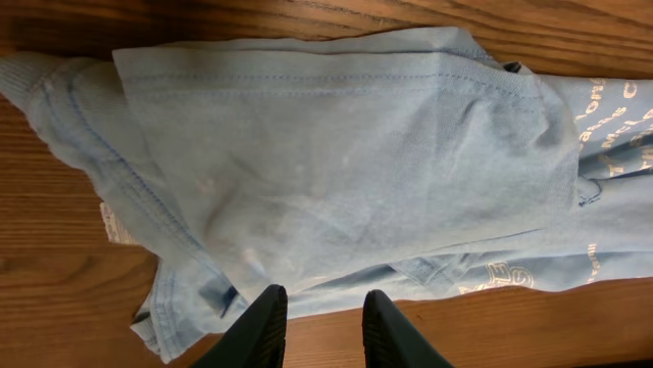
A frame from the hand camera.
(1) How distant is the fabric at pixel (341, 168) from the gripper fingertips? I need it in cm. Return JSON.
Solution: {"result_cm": 7.6}
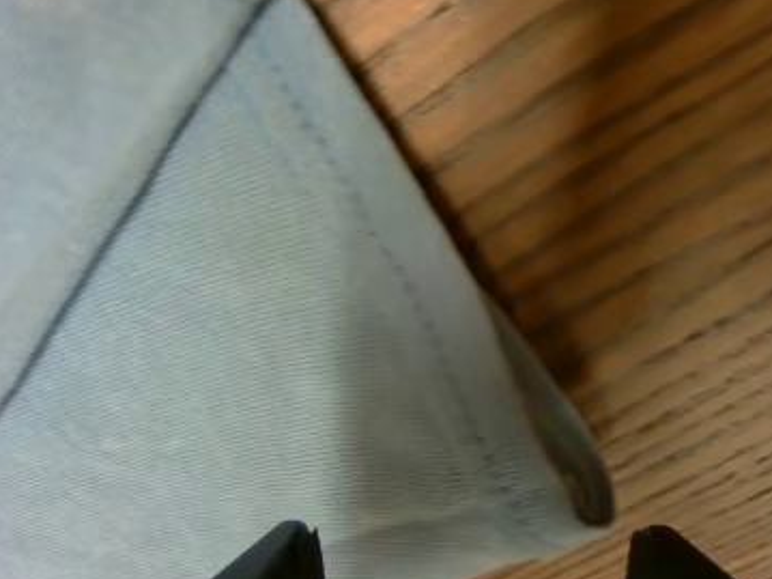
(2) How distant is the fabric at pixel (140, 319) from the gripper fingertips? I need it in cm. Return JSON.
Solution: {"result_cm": 7.1}
